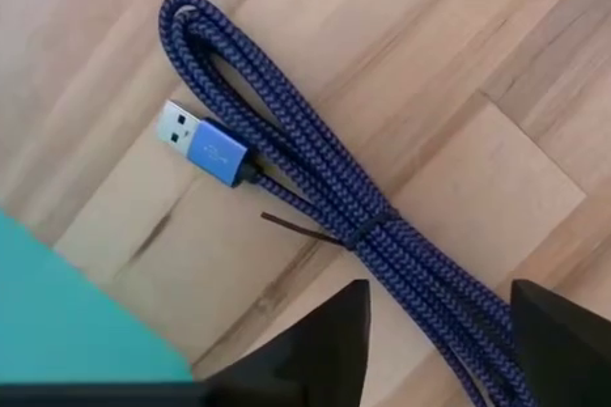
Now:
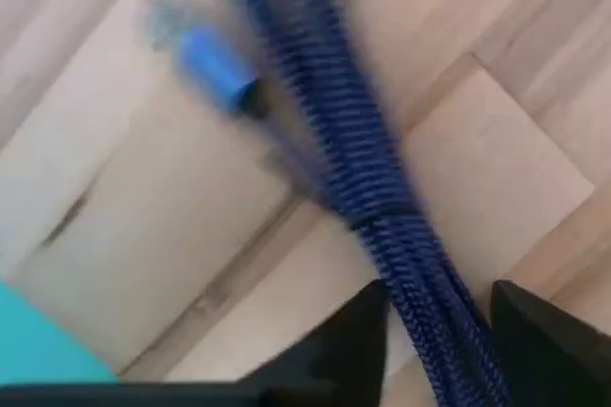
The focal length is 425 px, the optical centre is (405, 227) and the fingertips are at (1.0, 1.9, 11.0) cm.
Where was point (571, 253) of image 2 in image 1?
[569, 250]
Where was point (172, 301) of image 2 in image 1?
[237, 301]
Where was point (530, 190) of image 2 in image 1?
[533, 200]
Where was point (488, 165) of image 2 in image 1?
[497, 181]
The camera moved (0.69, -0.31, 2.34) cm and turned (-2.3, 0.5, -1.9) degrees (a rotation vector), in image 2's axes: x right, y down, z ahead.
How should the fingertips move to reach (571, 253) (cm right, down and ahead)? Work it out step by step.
Same point in image 1: (569, 250)
Lens distortion: small
Without the rotation = (569, 250) rotated by (2.3, -0.5, 1.9) degrees = (564, 238)
Parallax in y = 238 - 253 = -15 px
Pixels from centre = 238 - 227 = 11 px
Depth = (focal length × move down - pixels from centre × move ahead) / parallax = (425 × (-0.31) - 11 × 2.34) / (-15) = (-131.75 - 25.74) / (-15) = -157.49 / (-15) = 10.5 cm
Right of the camera = (x - centre x) × depth / focal length = (571 - 405) × 10.5 / 425 = 4.1 cm
Down from the camera = (y - centre y) × depth / focal length = (253 - 227) × 10.5 / 425 = 0.6 cm
From the fingertips = (right, down, depth) - fingertips = (4.1, 0.6, 10.5) - (1.0, 1.9, 11.0) = (3.1, -1.3, -0.5) cm
Would the fingertips close on that exact spot? maybe
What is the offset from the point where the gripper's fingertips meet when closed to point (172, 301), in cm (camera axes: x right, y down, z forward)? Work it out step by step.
Same point in image 1: (237, 301)
Lens distortion: small
Without the rotation = (237, 301) rotated by (2.3, -0.5, 1.9) degrees = (232, 278)
Parallax in x = 232 - 172 = 60 px
Pixels from centre = 232 - 405 = -173 px
Depth = (focal length × move right - pixels from centre × move ahead) / parallax = (425 × 0.69 - (-173) × 2.34) / 60 = (293.25 - (-404.82)) / 60 = 698.07 / 60 = 11.6 cm
Right of the camera = (x - centre x) × depth / focal length = (172 - 405) × 11.6 / 425 = -6.4 cm
Down from the camera = (y - centre y) × depth / focal length = (301 - 227) × 11.6 / 425 = 2.0 cm
From the fingertips = (right, down, depth) - fingertips = (-6.4, 2.0, 11.6) - (1.0, 1.9, 11.0) = (-7.4, 0.1, 0.6) cm
Would the fingertips close on that exact spot? no
